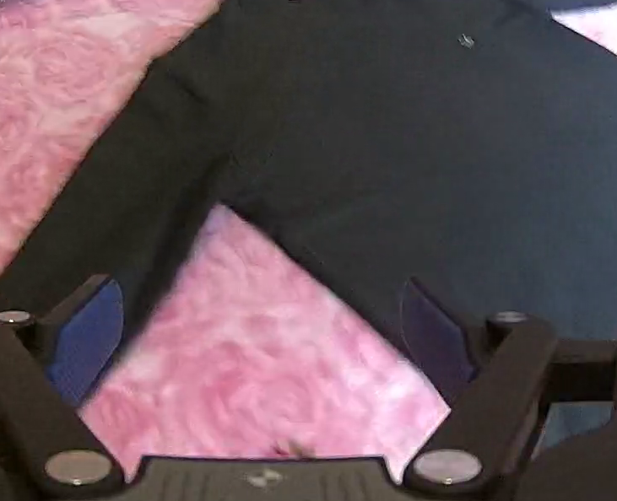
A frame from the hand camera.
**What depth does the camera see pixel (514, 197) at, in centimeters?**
56.8 cm.

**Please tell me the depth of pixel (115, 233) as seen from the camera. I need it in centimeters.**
52.0 cm.

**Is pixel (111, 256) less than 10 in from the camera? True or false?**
False.

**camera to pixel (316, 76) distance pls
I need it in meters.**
0.646 m.

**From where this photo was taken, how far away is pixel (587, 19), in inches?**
30.1 in.

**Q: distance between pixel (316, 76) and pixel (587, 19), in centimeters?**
41.4 cm.

